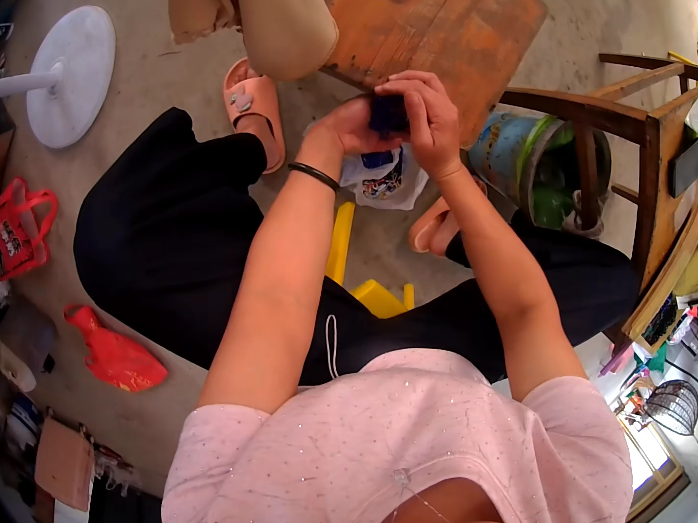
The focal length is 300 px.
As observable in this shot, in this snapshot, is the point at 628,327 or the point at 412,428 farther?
the point at 628,327

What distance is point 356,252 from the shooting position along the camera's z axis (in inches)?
31.48

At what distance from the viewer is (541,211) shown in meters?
0.536

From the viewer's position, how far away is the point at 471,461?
148mm

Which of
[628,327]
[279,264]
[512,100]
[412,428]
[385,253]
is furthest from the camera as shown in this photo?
[385,253]

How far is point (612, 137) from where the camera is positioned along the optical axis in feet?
2.327

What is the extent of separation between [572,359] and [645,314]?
0.296 meters

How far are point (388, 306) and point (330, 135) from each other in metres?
0.309

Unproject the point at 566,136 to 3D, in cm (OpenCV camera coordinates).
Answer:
(40.2, -23.9, 41.9)

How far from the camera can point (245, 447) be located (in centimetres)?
16.5

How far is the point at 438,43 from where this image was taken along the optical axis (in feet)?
0.982

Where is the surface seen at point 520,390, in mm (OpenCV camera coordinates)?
(175, 140, 257)

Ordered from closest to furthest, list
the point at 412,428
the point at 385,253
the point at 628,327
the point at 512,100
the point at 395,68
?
the point at 412,428 → the point at 395,68 → the point at 628,327 → the point at 512,100 → the point at 385,253

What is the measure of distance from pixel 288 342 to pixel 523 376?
0.798 ft

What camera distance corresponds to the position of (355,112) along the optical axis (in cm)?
34.9

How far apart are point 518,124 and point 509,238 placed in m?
0.338

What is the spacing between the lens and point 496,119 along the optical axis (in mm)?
576

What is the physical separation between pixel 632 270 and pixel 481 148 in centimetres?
43.1

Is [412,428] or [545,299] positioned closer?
[412,428]

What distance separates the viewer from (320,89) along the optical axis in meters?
0.579

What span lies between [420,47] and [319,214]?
0.250 metres

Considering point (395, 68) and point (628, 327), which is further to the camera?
point (628, 327)

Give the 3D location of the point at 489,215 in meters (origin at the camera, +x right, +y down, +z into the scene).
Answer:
(0.168, -0.056, 0.331)
